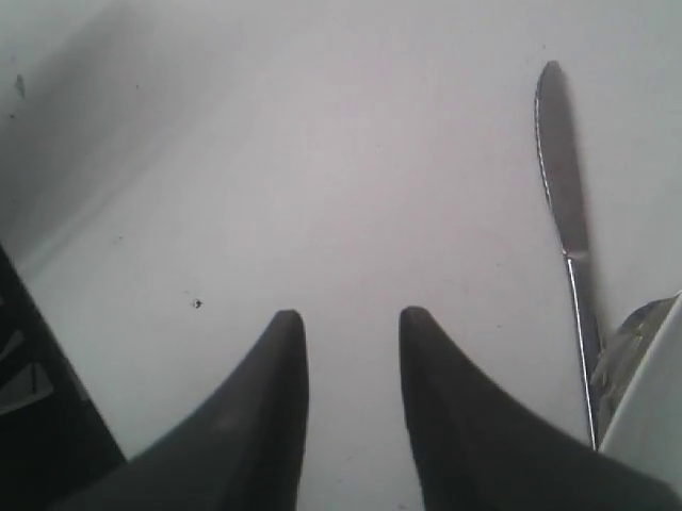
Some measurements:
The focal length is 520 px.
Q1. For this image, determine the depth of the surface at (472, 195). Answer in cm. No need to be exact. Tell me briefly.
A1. About 28 cm from the camera.

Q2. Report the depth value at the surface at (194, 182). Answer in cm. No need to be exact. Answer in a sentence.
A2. I'd estimate 32 cm.

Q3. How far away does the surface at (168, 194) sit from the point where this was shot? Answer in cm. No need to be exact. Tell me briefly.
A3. 32 cm from the camera.

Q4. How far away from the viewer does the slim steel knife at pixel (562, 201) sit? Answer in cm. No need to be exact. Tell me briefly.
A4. Around 27 cm.

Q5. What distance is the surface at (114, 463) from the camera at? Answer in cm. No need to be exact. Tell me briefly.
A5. Roughly 27 cm from the viewpoint.

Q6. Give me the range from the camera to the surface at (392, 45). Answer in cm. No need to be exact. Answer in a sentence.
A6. It's roughly 32 cm from the lens.

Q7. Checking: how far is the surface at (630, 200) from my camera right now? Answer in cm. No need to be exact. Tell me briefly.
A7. Looks like 26 cm.

